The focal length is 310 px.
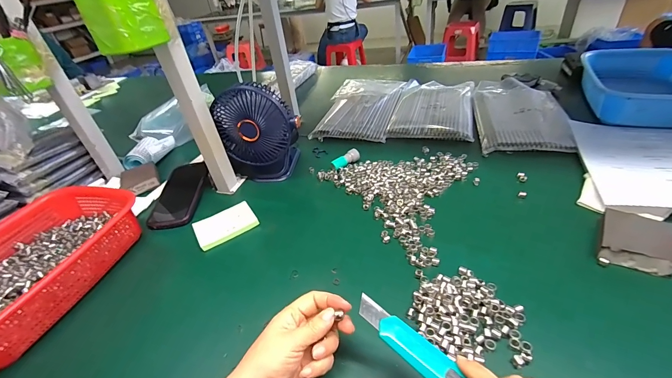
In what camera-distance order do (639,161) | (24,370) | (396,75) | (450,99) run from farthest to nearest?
(396,75) → (450,99) → (639,161) → (24,370)

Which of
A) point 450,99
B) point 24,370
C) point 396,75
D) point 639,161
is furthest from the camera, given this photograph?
point 396,75

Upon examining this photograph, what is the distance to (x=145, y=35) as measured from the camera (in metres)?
0.405

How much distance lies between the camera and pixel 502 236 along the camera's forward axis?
459mm

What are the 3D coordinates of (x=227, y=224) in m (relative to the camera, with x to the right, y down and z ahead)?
(-0.181, 0.060, 0.524)

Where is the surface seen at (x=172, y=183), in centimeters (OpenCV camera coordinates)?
(-33.4, -1.1, 63.8)

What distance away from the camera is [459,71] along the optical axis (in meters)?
1.070

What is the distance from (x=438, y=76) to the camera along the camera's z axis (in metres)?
1.073

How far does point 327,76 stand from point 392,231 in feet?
2.976

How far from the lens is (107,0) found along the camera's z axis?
36.3 cm

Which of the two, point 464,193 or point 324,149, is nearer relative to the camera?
point 464,193

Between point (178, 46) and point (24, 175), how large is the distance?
1.311 ft

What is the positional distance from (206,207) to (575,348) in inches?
22.85

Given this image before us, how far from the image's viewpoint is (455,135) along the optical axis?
0.676m

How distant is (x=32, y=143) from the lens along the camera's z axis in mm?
608

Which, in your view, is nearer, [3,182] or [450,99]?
[3,182]

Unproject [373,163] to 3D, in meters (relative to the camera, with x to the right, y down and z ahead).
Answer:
(0.074, -0.051, 0.628)

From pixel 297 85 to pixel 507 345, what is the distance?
98.2 cm

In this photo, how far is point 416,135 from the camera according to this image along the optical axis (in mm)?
703

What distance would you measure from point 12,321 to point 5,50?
413mm

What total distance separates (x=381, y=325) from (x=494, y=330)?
14.5 centimetres

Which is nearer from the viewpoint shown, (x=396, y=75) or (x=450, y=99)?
(x=450, y=99)

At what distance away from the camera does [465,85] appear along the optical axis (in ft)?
2.894
